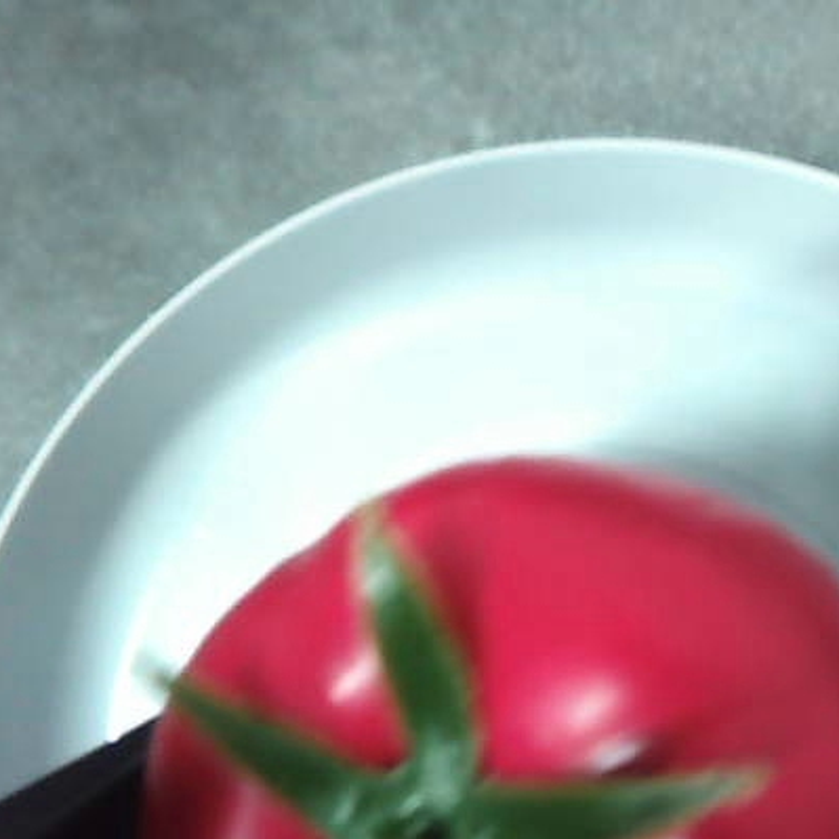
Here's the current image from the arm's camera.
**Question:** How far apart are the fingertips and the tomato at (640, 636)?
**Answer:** The tomato sits 5 cm from the gripper's fingertips.

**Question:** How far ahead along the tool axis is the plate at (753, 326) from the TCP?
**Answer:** Ignoring sideways offset, the plate is ahead of the fingertips along the approach axis by 4 cm.

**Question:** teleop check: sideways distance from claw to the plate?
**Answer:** To line the gripper up with the plate, it needs to move 3 cm to the right.

